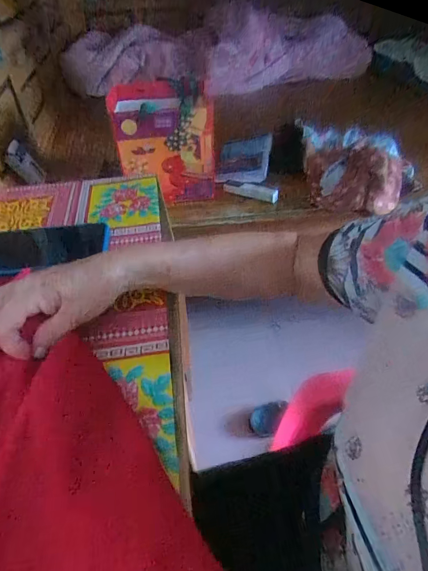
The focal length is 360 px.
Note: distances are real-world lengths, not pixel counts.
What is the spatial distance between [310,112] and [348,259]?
45.32 inches

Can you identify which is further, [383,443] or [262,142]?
[262,142]

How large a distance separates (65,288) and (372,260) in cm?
26.5

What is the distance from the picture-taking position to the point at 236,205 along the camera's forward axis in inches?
39.12

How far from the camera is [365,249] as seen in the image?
31.1cm

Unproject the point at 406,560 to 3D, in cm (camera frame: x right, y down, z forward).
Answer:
(12.5, 17.8, 23.3)

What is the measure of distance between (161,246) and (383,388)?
0.765 ft

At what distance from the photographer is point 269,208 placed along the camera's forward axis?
97.0 centimetres

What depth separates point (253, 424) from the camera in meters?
1.06

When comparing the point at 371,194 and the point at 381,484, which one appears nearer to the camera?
the point at 381,484

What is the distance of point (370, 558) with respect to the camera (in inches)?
10.24

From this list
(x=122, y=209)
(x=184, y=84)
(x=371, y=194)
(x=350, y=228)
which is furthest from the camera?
(x=184, y=84)

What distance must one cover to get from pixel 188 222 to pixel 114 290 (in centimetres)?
61.1

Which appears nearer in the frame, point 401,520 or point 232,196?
point 401,520

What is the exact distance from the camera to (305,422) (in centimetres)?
52.2

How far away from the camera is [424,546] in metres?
0.22

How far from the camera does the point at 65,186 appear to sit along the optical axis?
0.57 m

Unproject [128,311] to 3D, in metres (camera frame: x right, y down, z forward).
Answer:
(-0.087, 0.027, 0.362)

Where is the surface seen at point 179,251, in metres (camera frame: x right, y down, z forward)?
(-0.035, -0.035, 0.363)

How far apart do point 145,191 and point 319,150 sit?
2.336 feet

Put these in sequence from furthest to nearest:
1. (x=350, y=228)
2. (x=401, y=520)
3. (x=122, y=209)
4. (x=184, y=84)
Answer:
(x=184, y=84) > (x=122, y=209) > (x=350, y=228) > (x=401, y=520)

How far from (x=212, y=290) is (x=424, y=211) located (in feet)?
0.70

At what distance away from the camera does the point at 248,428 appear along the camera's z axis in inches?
41.14
